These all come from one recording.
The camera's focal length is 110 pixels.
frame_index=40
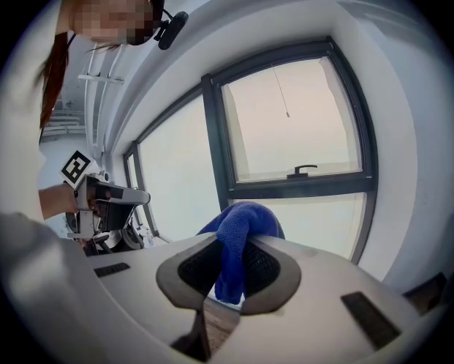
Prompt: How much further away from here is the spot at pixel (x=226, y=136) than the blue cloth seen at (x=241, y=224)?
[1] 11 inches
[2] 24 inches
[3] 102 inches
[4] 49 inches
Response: [2] 24 inches

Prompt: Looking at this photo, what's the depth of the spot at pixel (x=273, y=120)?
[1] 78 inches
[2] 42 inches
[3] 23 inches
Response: [3] 23 inches

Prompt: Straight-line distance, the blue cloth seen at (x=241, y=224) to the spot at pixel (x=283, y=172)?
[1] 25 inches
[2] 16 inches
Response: [1] 25 inches

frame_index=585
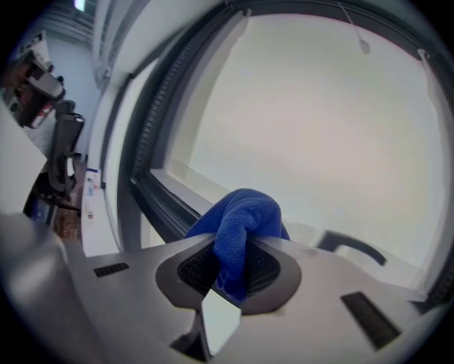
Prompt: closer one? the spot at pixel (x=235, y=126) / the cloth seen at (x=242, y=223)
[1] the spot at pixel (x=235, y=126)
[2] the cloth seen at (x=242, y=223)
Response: [2] the cloth seen at (x=242, y=223)

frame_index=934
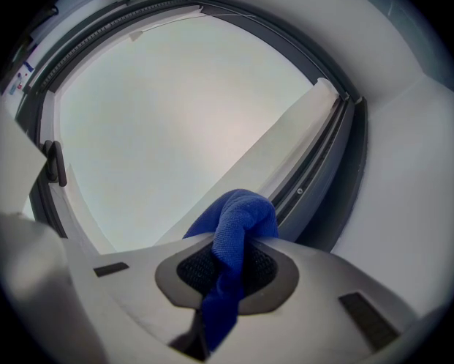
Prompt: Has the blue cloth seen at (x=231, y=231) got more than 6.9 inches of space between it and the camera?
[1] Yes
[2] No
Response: [2] No

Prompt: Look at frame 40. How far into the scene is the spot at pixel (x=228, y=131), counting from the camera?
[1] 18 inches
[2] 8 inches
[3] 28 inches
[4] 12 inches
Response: [3] 28 inches

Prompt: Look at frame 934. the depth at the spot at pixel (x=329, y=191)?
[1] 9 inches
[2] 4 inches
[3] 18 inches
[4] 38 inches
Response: [2] 4 inches

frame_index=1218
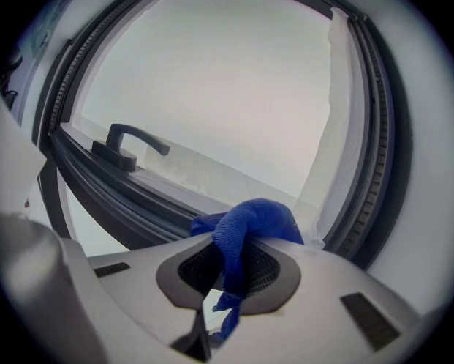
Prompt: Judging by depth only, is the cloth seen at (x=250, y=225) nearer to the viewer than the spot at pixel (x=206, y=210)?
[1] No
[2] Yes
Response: [2] Yes

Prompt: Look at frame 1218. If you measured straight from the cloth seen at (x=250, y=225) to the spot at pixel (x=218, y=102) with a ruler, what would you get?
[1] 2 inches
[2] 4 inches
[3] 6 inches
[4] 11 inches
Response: [3] 6 inches

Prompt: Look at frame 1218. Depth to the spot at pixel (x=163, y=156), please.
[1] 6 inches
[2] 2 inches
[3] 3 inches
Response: [1] 6 inches

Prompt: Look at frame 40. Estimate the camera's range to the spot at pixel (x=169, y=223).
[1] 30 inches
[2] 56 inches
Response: [2] 56 inches

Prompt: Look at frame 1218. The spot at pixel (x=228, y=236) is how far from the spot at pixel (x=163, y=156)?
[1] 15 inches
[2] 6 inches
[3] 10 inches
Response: [2] 6 inches

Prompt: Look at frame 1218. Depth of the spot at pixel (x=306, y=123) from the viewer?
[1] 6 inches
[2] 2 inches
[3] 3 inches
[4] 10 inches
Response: [1] 6 inches

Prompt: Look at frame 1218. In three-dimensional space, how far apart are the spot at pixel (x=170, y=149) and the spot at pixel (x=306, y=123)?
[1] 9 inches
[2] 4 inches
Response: [1] 9 inches

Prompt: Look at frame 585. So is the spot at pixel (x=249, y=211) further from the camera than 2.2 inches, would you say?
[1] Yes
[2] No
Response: [1] Yes

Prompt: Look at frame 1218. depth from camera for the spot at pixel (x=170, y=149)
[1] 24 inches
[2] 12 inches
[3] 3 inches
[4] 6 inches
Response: [4] 6 inches

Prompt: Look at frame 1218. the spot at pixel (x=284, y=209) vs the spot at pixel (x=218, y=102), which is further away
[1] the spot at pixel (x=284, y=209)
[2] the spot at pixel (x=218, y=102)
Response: [2] the spot at pixel (x=218, y=102)

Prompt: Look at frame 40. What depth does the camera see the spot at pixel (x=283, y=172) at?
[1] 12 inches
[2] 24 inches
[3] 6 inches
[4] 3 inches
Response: [2] 24 inches

